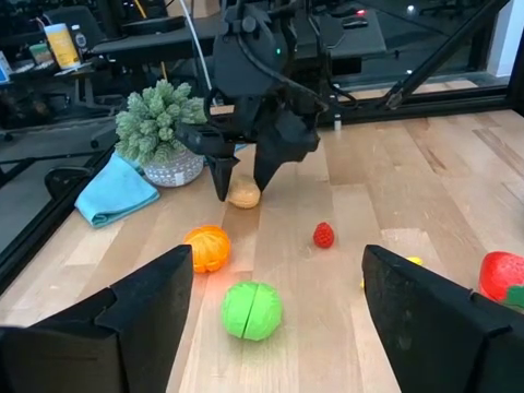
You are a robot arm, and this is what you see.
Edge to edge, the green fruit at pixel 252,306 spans 5.0 cm.
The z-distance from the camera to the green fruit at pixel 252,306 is 28.5 cm.
